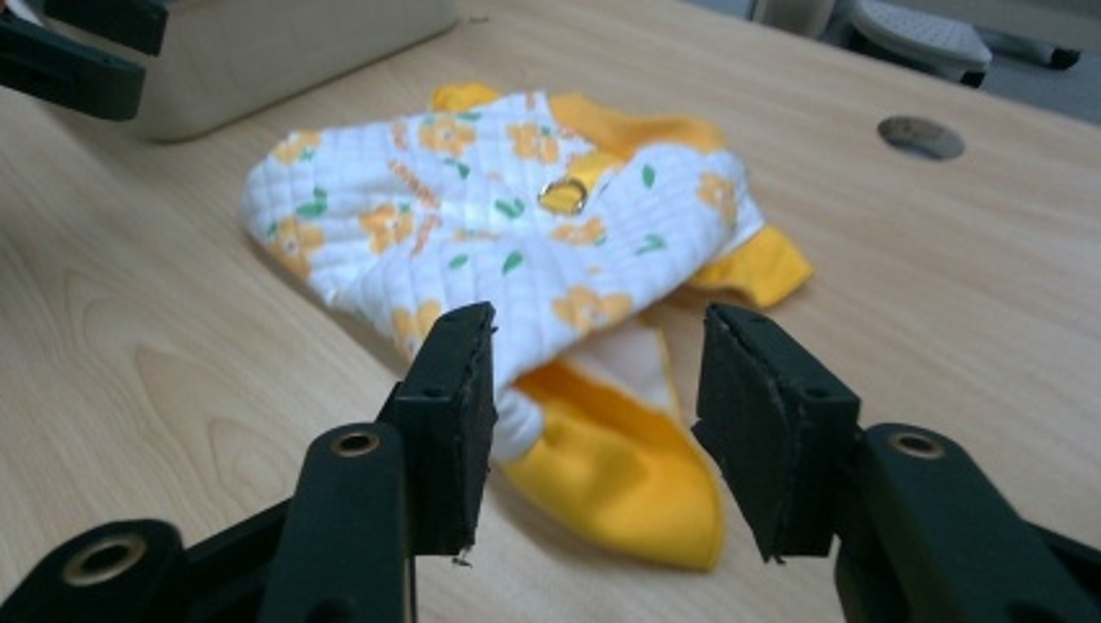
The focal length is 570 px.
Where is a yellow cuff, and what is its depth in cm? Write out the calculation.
Location: (762, 268)
Edges: (734, 250), (770, 304)
Size in the image = sqrt((770 - 734)**2 + (304 - 250)**2) = 65 px
Real size ~ 2.8 cm
Distance = focal length * real size / size in the image = 570 * 2.8 / 65 = 24.6 cm
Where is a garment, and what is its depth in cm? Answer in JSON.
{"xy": [414, 214], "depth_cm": 25.7}
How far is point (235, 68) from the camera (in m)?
0.330
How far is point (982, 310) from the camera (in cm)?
24.9
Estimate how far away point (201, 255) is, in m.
0.272
